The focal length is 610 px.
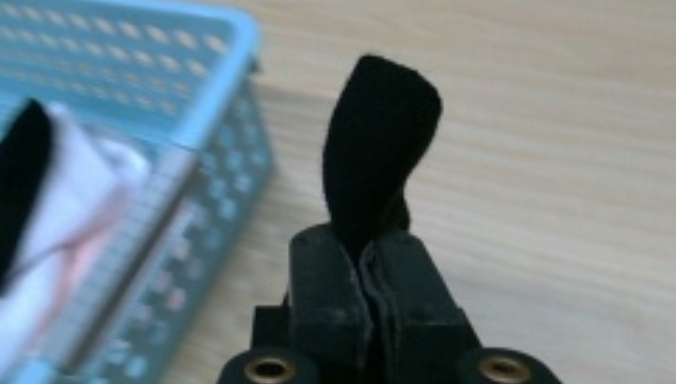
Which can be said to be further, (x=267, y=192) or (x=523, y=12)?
(x=523, y=12)

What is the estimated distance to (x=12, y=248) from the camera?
25.4cm

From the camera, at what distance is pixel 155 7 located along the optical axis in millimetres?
248

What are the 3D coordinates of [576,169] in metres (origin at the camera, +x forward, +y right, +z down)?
(0.273, 0.103, -0.009)

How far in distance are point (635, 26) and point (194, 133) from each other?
0.762ft

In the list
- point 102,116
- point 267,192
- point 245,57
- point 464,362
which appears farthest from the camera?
point 102,116

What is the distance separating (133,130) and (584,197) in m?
0.224

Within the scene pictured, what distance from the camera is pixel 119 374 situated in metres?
0.211

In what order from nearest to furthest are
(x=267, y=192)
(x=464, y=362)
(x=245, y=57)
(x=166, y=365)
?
(x=464, y=362) → (x=245, y=57) → (x=166, y=365) → (x=267, y=192)

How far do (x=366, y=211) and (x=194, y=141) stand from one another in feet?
0.358

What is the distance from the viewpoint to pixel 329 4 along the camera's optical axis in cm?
36.4

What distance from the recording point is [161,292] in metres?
0.224

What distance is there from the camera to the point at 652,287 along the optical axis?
0.238 metres

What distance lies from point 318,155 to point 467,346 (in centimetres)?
22.7

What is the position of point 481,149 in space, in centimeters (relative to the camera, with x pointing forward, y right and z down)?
(28.7, 6.5, -1.9)

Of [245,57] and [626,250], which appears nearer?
[245,57]

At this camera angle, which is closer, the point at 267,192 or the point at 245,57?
the point at 245,57

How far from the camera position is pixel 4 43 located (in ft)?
1.029

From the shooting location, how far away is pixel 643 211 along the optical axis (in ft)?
0.842

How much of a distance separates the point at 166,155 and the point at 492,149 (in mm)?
154

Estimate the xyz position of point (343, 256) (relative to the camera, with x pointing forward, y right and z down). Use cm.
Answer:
(10.1, 0.1, 1.1)

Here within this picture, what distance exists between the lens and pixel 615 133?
281 mm

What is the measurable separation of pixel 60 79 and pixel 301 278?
0.280 meters
